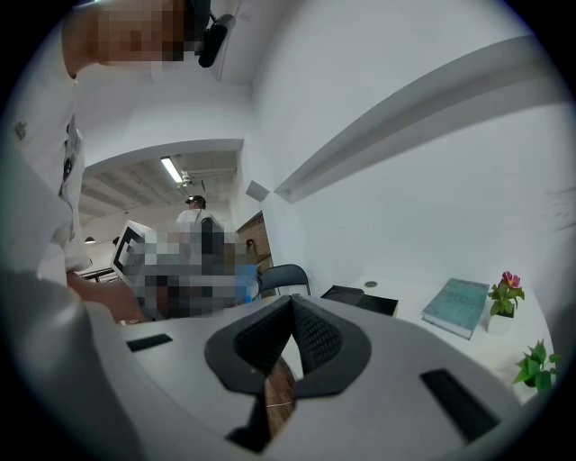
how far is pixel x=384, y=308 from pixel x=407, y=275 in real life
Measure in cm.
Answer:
26.5
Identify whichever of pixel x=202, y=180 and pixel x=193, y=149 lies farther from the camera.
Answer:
pixel x=202, y=180
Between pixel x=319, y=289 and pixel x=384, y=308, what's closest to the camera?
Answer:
pixel x=384, y=308
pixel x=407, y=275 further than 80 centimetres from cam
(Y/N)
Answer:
N.
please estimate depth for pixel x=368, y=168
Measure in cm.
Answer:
58.3
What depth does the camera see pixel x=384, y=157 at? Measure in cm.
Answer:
49.7
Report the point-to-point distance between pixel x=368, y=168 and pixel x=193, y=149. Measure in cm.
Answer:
163.2
